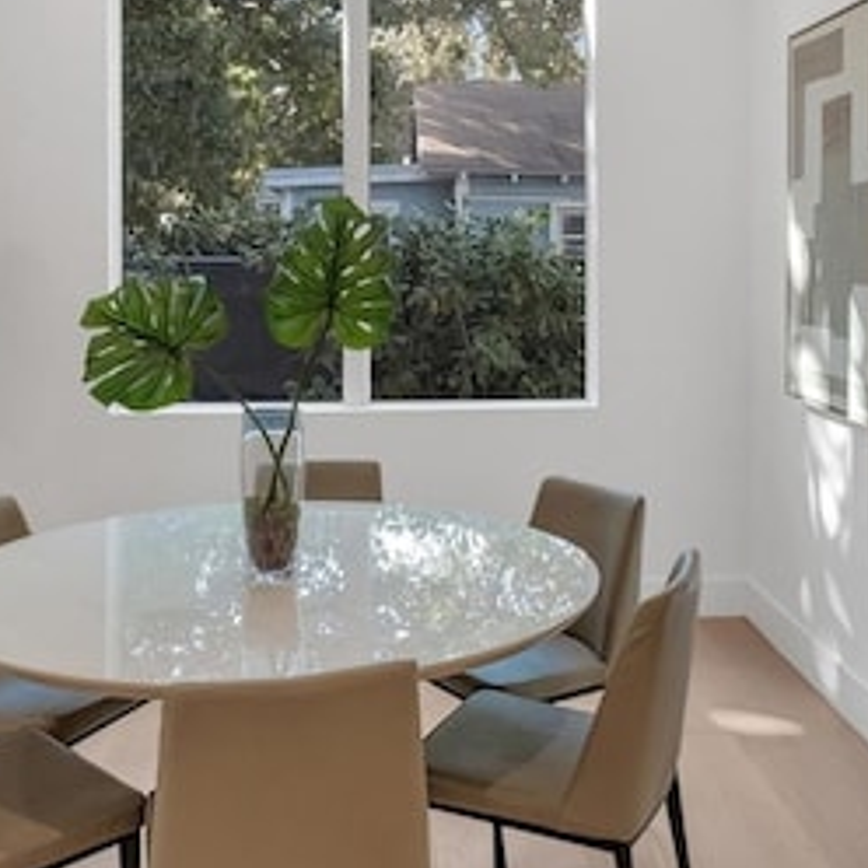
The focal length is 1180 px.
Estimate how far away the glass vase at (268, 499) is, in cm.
227.0
